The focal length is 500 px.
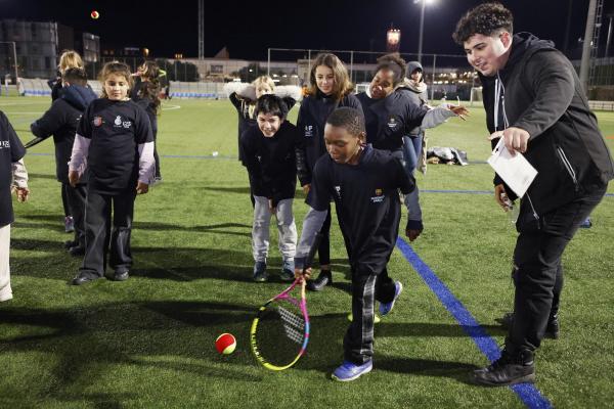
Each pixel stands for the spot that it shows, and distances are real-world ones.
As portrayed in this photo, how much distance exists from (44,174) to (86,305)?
653cm

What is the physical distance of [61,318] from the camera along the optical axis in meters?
3.96

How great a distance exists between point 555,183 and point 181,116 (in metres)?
23.6

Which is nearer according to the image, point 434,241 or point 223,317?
point 223,317

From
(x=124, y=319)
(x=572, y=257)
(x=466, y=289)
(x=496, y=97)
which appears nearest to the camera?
(x=496, y=97)

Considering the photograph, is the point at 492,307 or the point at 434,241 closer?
the point at 492,307

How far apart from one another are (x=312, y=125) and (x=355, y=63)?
2525 inches

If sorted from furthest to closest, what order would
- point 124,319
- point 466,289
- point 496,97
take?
point 466,289 → point 124,319 → point 496,97

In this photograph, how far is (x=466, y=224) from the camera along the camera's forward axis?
6961 millimetres

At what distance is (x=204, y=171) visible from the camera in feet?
34.9

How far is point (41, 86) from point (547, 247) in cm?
4867

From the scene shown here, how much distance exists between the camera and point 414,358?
3461 millimetres

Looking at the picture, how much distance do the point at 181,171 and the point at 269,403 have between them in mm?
8222

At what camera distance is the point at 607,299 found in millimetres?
4488

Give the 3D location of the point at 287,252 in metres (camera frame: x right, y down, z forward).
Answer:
(-0.20, 0.48, 4.99)

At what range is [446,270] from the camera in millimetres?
5184

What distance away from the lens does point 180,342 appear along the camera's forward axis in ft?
11.9

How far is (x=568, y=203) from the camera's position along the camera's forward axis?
2.94m

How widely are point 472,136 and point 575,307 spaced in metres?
15.7

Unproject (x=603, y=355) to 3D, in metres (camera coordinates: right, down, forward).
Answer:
(2.10, 1.07, 3.51)

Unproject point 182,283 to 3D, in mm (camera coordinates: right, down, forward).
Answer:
(-1192, 761, 4758)

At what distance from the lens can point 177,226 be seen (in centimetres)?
663

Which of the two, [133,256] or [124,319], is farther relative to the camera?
[133,256]
